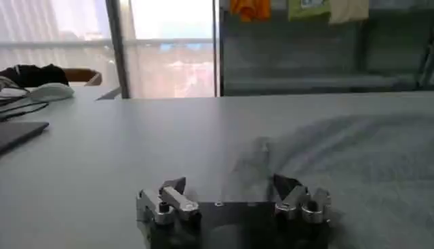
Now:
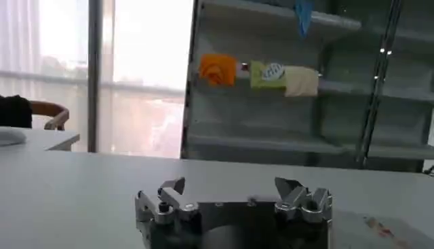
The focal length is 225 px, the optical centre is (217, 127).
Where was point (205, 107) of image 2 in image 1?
[235, 53]
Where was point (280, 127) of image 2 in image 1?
[319, 65]
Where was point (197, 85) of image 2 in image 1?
[227, 26]
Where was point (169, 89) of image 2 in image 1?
[196, 40]
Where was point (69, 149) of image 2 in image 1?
[114, 99]
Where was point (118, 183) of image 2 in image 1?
[176, 121]
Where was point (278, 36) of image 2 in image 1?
out of view
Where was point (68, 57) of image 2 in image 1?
[88, 17]
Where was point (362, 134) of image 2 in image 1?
[425, 59]
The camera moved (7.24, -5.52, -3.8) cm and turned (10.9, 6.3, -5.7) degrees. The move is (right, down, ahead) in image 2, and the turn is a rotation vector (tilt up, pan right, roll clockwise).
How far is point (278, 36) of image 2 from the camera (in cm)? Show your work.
In image 1: out of view, so can't triangulate
Estimated depth ≈ 151.1 cm
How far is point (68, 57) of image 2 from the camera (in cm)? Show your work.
In image 1: (88, 17)
Lens distortion: small
Without the rotation = (88, 17) rotated by (-10.9, -6.3, 5.7) degrees = (74, 48)
Shift in y = 48 − 57 = -9 px, too small to triangulate
Estimated depth ≈ 159.4 cm
